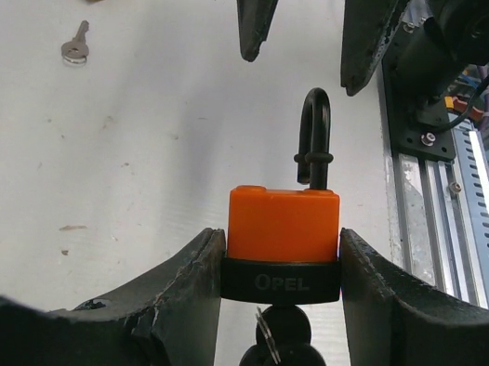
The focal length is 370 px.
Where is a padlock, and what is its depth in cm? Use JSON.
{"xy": [281, 260], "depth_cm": 13.3}
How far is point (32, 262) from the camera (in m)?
0.216
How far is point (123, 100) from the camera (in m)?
0.285
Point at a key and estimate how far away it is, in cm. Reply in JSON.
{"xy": [74, 50], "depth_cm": 29.2}
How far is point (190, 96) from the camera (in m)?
0.306
